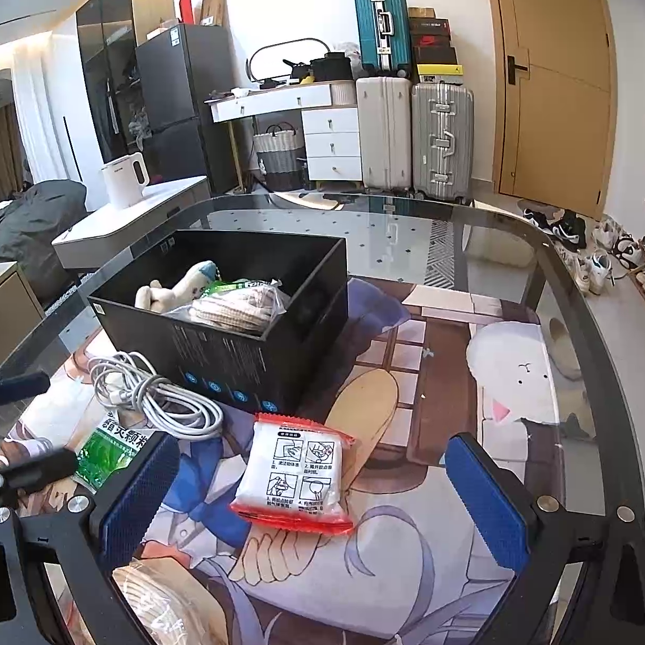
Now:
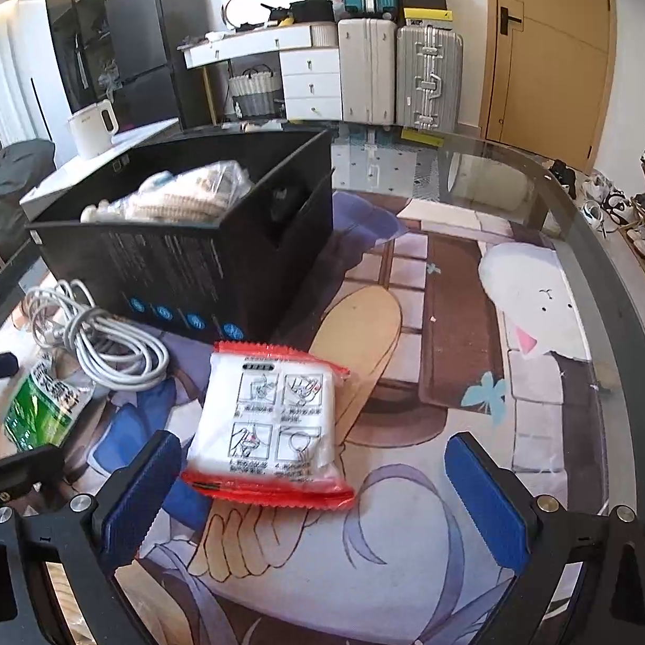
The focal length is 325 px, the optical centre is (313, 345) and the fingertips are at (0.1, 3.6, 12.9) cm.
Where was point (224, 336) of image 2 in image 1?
[262, 409]
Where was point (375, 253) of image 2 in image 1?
[381, 340]
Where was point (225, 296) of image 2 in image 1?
[265, 382]
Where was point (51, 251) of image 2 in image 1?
[113, 323]
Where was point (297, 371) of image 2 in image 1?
[316, 439]
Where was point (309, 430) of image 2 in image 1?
[323, 479]
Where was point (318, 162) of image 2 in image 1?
[337, 271]
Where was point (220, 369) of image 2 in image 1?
[261, 434]
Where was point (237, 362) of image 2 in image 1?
[273, 430]
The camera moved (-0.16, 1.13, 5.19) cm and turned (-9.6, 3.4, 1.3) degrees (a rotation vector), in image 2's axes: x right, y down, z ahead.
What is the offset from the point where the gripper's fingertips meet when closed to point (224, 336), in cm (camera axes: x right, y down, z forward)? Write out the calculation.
In image 1: (262, 409)
Lens distortion: too large to triangulate
Depth by eye ≈ 14.9 cm
Right of the camera = (x - centre x) * depth / focal length = (224 - 313) * 14.9 / 325 = -4.1 cm
Down from the camera = (y - centre y) * depth / focal length = (336 - 345) * 14.9 / 325 = -0.4 cm
From the fingertips = (right, down, depth) - fingertips = (-4.1, -0.4, 14.9) - (0.1, 3.6, 12.9) = (-4.2, -4.0, 2.0) cm
Would the fingertips close on that exact spot? no
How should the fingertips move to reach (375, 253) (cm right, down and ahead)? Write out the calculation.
In image 1: (381, 340)
Lens distortion: too large to triangulate
Depth by eye ≈ 20.0 cm
Right of the camera ≈ 4.0 cm
Down from the camera ≈ -5.9 cm
From the fingertips = (right, down, depth) - fingertips = (4.0, -5.9, 20.0) - (0.1, 3.6, 12.9) = (3.9, -9.5, 7.1) cm
Would the fingertips close on that exact spot? no
